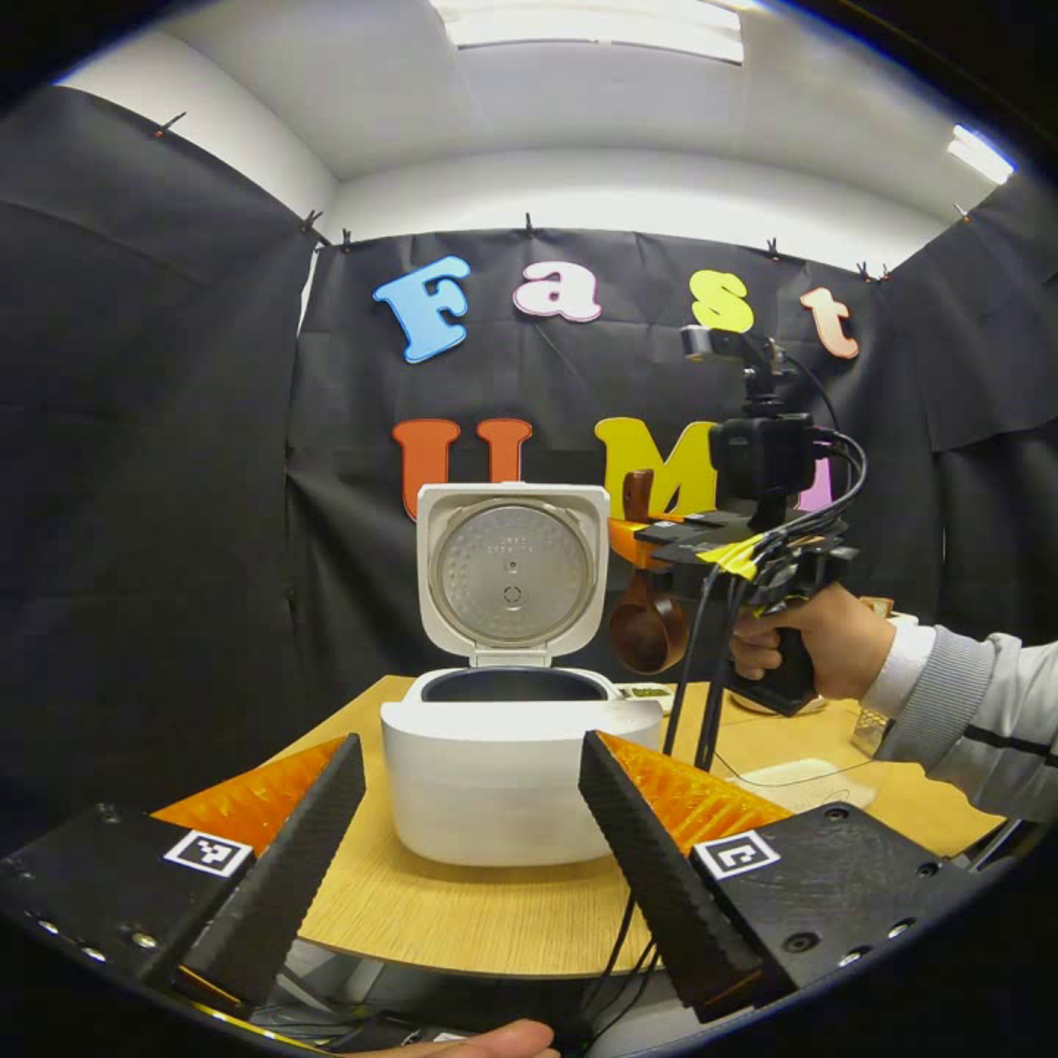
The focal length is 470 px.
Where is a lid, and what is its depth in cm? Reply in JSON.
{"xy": [510, 538], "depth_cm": 57.2}
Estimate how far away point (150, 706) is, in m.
0.69
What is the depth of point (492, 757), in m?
0.30
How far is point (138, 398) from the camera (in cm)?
68.0
